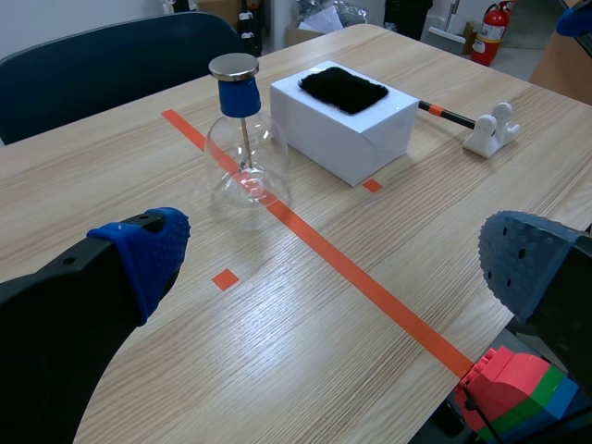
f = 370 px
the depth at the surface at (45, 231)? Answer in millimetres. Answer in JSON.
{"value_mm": 398}

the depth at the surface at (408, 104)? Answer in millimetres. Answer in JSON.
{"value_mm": 435}

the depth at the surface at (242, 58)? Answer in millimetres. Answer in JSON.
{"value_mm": 338}

